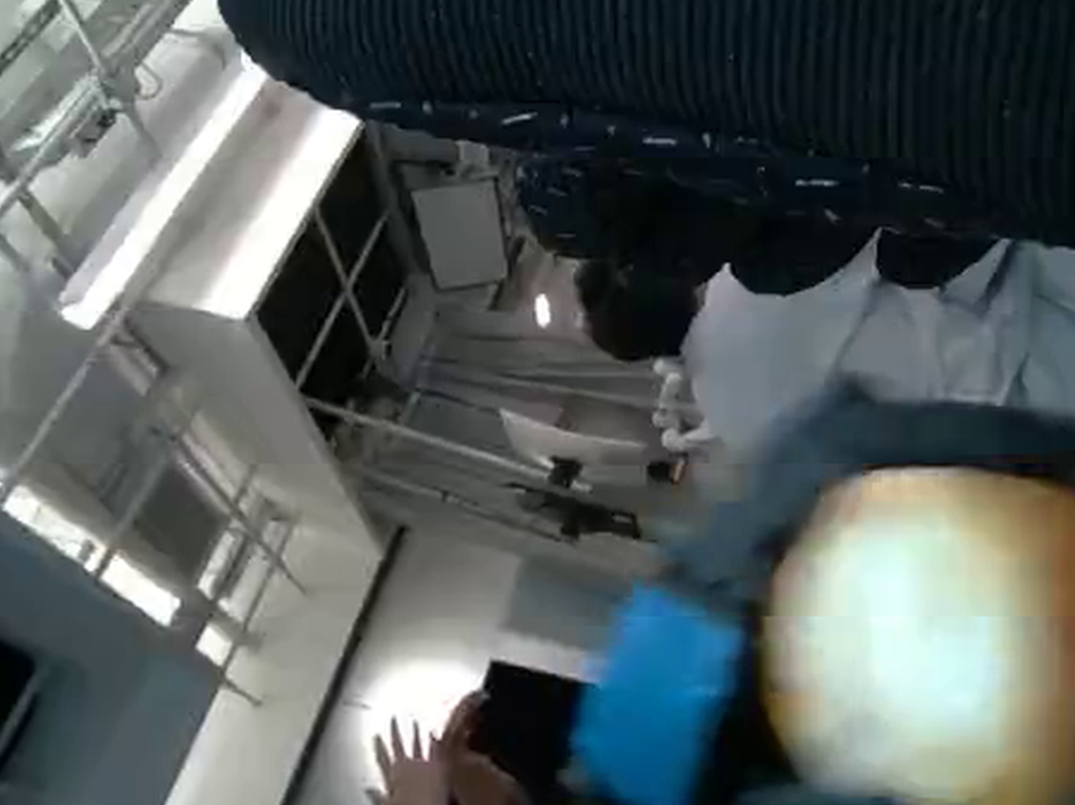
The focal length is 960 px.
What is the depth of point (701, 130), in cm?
9.8
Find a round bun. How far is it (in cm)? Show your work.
Pixel: (935, 624)
Edge pixels: (925, 803), (943, 469)
Span in the image = √((943 − 925)² + (803 − 469)²) = 334 px
Actual span ≈ 4.9 cm
Depth = focal length × actual span / span in the image = 960 × 4.9 / 334 = 14.1 cm
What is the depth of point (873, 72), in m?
0.091
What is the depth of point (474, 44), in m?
0.098
